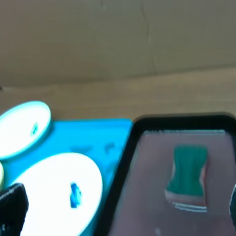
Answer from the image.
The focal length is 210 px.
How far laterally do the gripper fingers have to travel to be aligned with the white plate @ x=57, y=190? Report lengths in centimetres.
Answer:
Left: 12.6 cm.
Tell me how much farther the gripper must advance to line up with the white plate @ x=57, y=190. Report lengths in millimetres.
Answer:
Around 217 mm.
